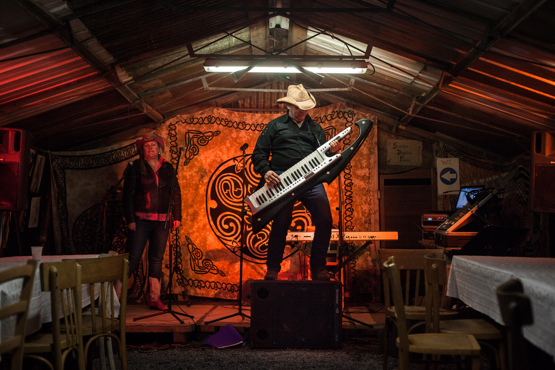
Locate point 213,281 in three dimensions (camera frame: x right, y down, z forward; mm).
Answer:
(-883, 1320, 5711)

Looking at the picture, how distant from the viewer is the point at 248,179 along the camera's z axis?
19.5ft

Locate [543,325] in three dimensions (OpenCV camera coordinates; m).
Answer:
(1.04, 0.55, 1.62)

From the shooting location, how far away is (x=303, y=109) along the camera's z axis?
13.0 ft

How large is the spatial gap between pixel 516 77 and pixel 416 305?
6.80 ft

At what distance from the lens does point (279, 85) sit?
6094 millimetres

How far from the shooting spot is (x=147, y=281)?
5691 millimetres

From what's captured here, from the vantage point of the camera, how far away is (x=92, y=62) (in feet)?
12.2

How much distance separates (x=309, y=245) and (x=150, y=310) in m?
2.11

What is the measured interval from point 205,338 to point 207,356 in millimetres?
566

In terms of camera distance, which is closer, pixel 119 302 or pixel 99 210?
pixel 119 302

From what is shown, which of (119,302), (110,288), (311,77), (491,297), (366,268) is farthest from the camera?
(366,268)

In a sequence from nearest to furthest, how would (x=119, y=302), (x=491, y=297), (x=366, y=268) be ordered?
(x=491, y=297)
(x=119, y=302)
(x=366, y=268)

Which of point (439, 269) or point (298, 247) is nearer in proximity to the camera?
point (439, 269)

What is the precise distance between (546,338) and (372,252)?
4104 millimetres

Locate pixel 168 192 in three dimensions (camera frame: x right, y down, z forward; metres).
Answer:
(-1.34, 0.09, 5.14)

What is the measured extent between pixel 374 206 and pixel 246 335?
2.59 metres

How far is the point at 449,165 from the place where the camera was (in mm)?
5680

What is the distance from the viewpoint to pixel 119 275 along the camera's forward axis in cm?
267

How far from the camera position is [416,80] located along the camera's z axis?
445 cm

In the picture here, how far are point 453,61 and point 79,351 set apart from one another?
359 cm

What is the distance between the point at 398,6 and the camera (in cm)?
321

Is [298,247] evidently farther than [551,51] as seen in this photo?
Yes
